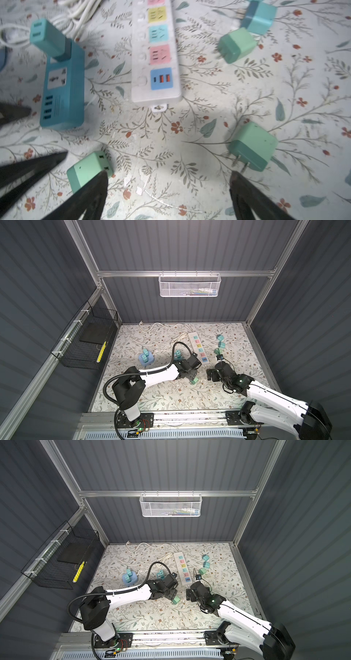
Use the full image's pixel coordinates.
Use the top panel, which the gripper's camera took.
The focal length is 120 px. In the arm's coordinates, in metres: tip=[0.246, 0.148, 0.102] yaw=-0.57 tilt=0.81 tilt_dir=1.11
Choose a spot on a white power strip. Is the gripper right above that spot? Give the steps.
White power strip: at (155, 57)
Going straight down, the gripper lands at: (175, 165)
Offset right in the image ≈ -0.027 m
Offset up in the image ≈ 0.156 m
Image right, in the arm's axes = (cos(yaw), sin(yaw)) = (cos(-0.57), sin(-0.57)) = (0.842, -0.540)
Image up, in the arm's axes = (-sin(yaw), cos(yaw)) = (0.540, 0.842)
Move = offset right × image right + offset up × image up = -0.027 × (0.842, -0.540) + 0.156 × (0.540, 0.842) = (0.062, 0.146) m
New position = tip + move = (0.246, 0.148) + (0.062, 0.146) = (0.308, 0.294) m
Distance to move = √(0.062² + 0.146²) = 0.159 m
Lined up (within 0.02 m)? 0.159 ≥ 0.02, so no
